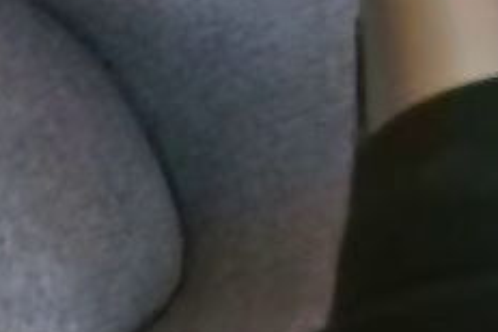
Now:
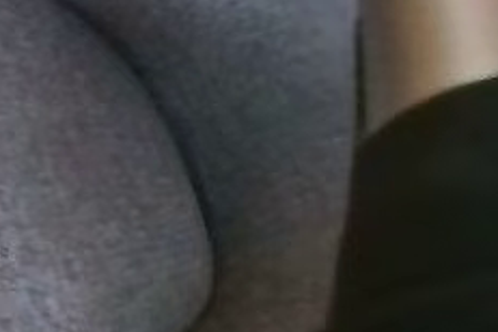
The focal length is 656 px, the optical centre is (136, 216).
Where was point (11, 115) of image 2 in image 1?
[0, 115]
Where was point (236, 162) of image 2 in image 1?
[203, 149]
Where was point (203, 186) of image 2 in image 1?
[173, 172]
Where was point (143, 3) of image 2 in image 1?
[112, 2]
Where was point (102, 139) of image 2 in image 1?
[80, 132]
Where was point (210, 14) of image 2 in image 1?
[174, 11]
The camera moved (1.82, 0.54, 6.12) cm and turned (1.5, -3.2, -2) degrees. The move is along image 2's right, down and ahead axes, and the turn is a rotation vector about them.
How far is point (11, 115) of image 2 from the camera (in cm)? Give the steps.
In image 1: (0, 115)
Lens distortion: small
With the camera's turn undone = (0, 115) rotated by (-1.5, 3.2, 2) degrees = (41, 129)
Parallax in x = 41 - 11 = 30 px
Pixels from centre = 41 - 136 = -95 px
Depth = (focal length × move right - pixels from centre × move ahead) / parallax = (656 × 1.82 - (-95) × 6.12) / 30 = (1193.92 - (-581.4)) / 30 = 1775.32 / 30 = 59.2 cm
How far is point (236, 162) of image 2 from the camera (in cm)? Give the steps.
In image 1: (203, 149)
Lens distortion: small
With the camera's turn undone = (203, 149) rotated by (-1.5, 3.2, 2) degrees = (242, 169)
Parallax in y = 169 - 162 = 7 px, too small to triangulate
Estimated depth ≈ 87.9 cm
